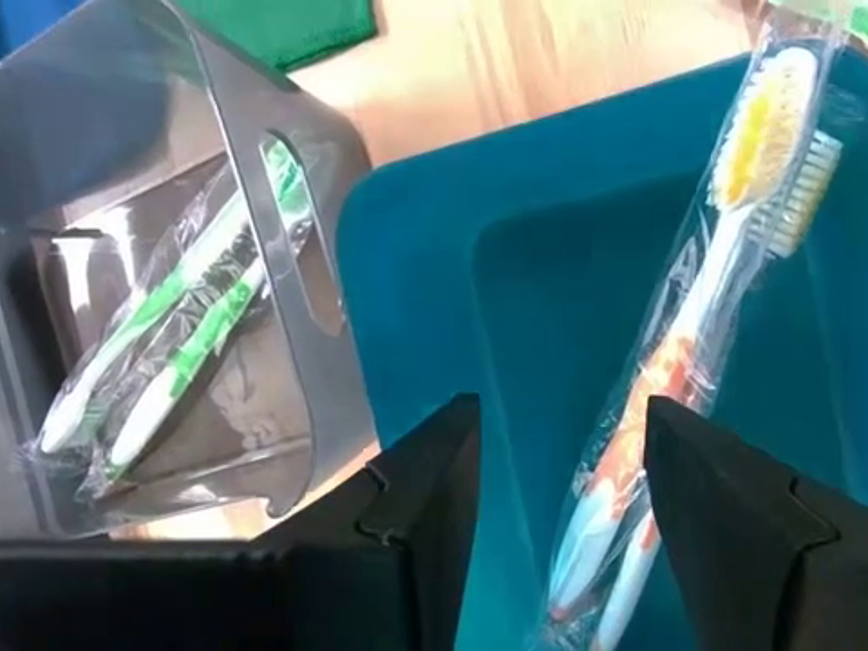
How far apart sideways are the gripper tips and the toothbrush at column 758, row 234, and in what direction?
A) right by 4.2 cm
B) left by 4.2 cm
A
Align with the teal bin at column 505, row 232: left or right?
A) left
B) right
A
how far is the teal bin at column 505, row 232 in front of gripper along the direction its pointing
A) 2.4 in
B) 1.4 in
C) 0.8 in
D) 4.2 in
D
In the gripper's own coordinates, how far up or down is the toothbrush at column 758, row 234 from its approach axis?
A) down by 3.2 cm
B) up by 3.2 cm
B
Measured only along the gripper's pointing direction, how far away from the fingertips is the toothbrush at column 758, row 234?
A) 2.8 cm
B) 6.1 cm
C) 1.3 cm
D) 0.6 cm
A
